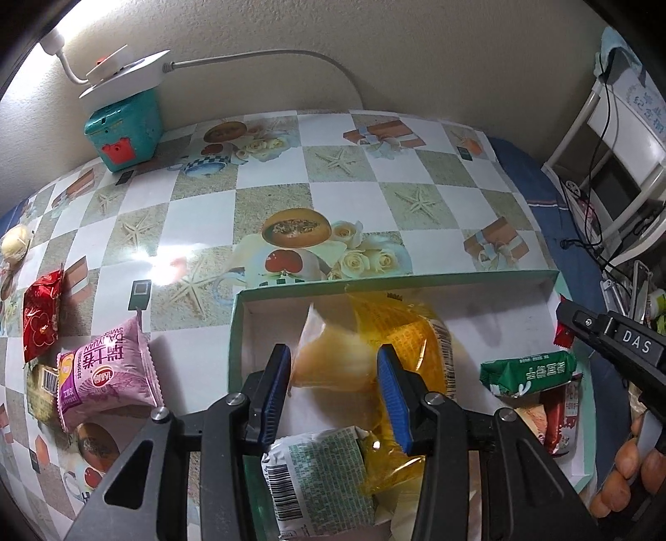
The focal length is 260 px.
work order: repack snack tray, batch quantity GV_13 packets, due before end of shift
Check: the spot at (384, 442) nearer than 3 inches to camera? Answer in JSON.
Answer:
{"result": false}
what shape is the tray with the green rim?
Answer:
rectangular with rounded corners
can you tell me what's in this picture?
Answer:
a black gripper with blue fingertips reaches over a table with a checkered, food-printed cover, where a green-rimmed tray holds several wrapped snacks and a few more packets lie off to the left.
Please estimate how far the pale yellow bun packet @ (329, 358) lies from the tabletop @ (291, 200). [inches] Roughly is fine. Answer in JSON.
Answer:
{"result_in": 6}
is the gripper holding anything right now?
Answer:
no, its jaws are open and it doesn't seem to be holding anything.
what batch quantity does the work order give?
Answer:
the batch quantity is GV_13 packets.
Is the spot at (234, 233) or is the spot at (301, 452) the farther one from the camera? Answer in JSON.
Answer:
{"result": "spot at (234, 233)"}
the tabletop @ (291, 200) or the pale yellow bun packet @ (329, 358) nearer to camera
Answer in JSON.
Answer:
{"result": "pale yellow bun packet"}
